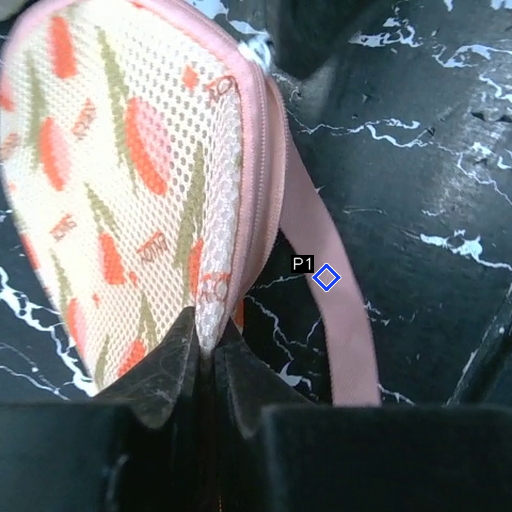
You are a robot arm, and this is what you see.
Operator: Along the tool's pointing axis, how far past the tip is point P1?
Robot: 57 millimetres.
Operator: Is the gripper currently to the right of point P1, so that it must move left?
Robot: Nope.
